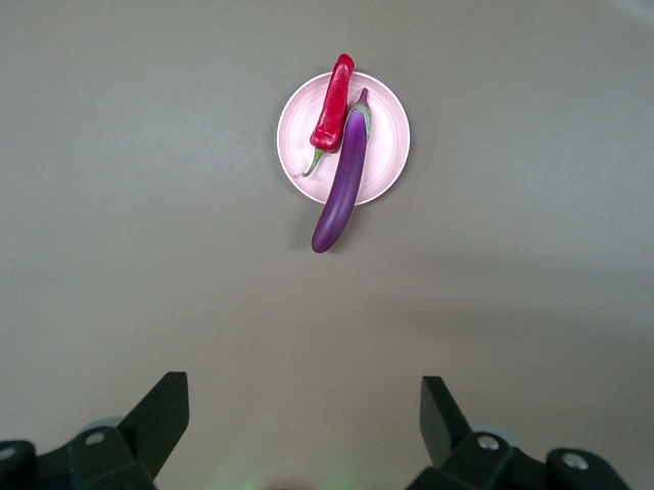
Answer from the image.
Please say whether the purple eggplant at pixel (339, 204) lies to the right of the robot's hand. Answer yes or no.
yes

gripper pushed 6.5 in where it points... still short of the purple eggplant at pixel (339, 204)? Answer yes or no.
yes

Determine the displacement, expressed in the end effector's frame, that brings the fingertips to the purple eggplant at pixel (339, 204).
right: 0.9 in, up: 3.6 in, forward: 16.2 in

